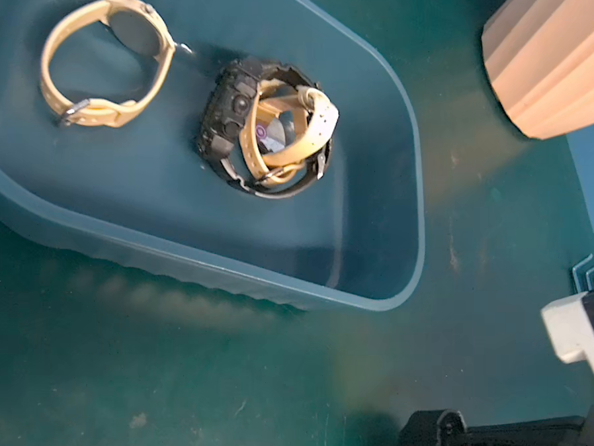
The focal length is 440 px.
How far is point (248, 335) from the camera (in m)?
0.257
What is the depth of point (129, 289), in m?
0.225
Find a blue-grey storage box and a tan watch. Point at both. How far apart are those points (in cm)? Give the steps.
Blue-grey storage box: pixel (108, 193), depth: about 22.7 cm
Tan watch: pixel (126, 14), depth: about 23.3 cm
Difference across the image: about 8.9 cm
Depth difference = 23.3 - 22.7 = 0.6 cm
Total distance = sqrt(difference across the image^2 + depth difference^2) = sqrt(8.9^2 + 0.6^2) = 8.9 cm
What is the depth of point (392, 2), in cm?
42.8
